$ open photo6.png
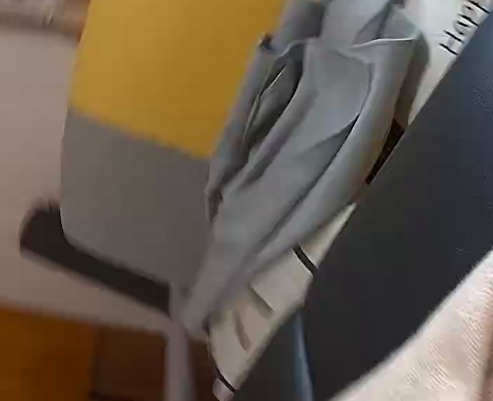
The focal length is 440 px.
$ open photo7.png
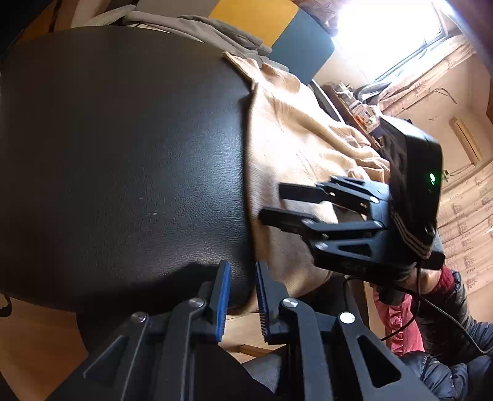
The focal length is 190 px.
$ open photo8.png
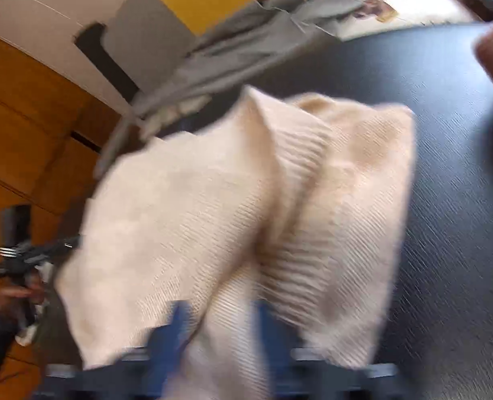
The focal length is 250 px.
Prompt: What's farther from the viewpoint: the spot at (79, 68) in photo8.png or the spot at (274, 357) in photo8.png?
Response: spot at (79, 68) in photo8.png

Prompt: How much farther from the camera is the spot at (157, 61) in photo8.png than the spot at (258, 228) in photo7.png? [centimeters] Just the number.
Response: 65.6

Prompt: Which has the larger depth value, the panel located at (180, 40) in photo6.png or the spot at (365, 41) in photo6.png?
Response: panel located at (180, 40) in photo6.png

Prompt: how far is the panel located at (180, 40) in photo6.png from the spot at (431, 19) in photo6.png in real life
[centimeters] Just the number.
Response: 46.0

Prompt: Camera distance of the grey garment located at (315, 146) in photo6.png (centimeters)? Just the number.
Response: 58.7

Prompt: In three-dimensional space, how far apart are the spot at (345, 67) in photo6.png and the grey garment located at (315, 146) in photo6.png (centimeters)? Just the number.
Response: 11.9

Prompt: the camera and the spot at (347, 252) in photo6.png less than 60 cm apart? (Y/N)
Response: Y

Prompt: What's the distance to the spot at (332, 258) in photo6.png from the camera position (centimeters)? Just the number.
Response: 33.4

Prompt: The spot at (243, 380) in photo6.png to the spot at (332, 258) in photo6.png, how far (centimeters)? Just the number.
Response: 19.0

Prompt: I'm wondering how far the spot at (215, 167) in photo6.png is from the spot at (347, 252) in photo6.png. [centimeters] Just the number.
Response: 54.5

